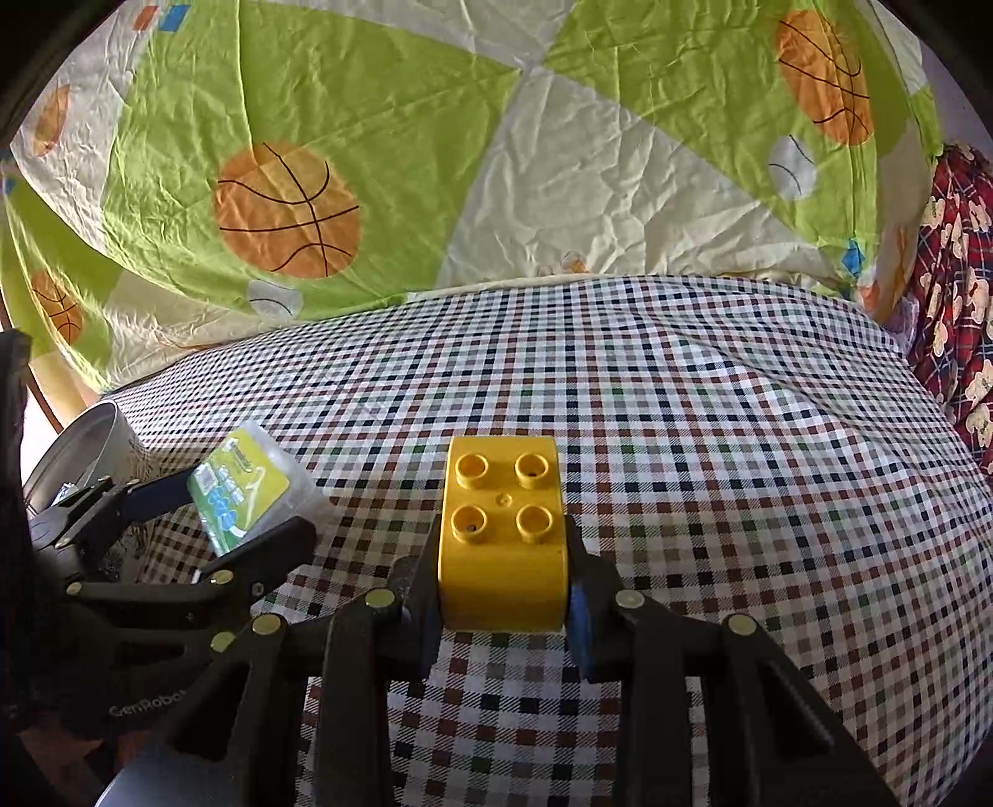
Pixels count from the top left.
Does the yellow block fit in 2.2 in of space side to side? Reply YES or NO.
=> YES
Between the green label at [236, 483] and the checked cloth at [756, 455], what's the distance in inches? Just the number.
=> 10.0
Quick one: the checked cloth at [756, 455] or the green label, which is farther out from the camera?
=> checked cloth
